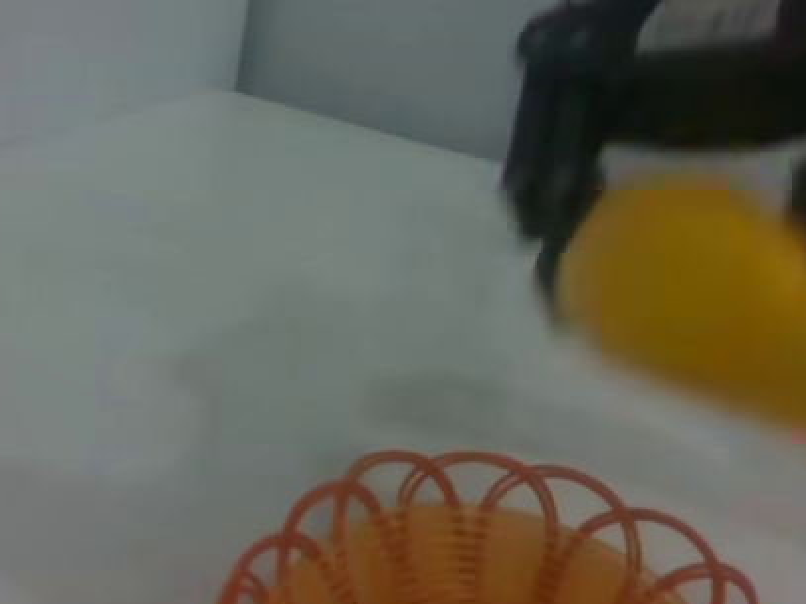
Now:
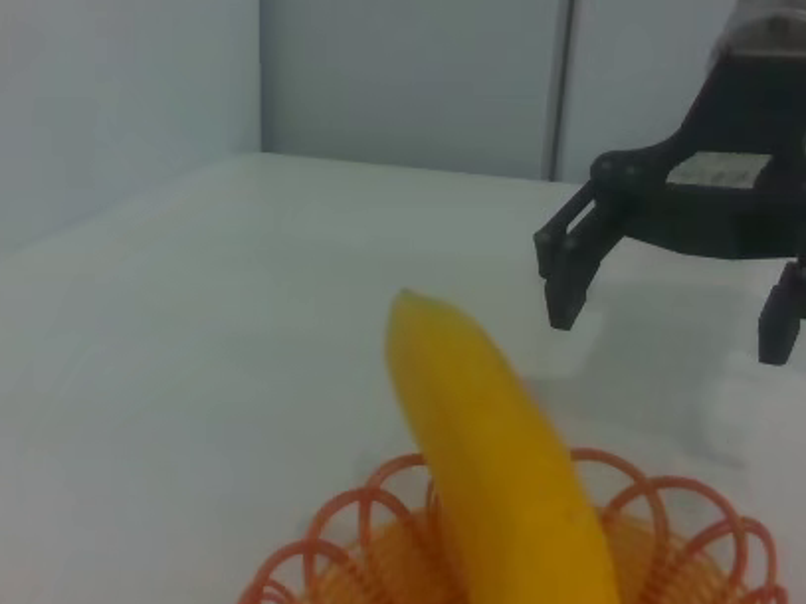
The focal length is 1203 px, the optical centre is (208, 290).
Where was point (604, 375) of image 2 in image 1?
[566, 382]
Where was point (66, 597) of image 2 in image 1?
[7, 542]
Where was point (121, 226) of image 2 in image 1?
[86, 148]
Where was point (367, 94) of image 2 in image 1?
[351, 51]
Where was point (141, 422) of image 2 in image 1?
[96, 363]
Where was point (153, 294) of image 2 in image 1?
[116, 226]
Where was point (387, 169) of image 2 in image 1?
[360, 131]
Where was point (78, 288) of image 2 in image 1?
[38, 207]
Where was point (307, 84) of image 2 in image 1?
[292, 30]
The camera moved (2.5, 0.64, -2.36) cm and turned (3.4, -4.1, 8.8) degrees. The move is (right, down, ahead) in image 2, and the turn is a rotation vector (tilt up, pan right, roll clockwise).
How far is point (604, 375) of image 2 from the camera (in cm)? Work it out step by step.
Same point in image 1: (566, 382)
Lens distortion: small
Without the rotation = (566, 382) rotated by (-3.4, 4.1, -8.8) degrees = (680, 393)
Disparity in x = 680 − 604 = 76 px
Pixels from centre = 680 − 208 = 472 px
Depth = (focal length × move right − pixels from centre × move ahead) / disparity = (1203 × 2.5 − 472 × (-2.36)) / 76 = (3007.5 − (-1113.92)) / 76 = 4121.42 / 76 = 54.2 cm
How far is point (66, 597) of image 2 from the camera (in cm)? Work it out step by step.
Same point in image 1: (7, 542)
Lens distortion: small
Without the rotation = (7, 542) rotated by (-3.4, 4.1, -8.8) degrees = (138, 636)
Disparity in x = 138 − 66 = 72 px
Pixels from centre = 138 − 208 = -70 px
Depth = (focal length × move right − pixels from centre × move ahead) / disparity = (1203 × 2.5 − (-70) × (-2.36)) / 72 = (3007.5 − 165.2) / 72 = 2842.3 / 72 = 39.5 cm
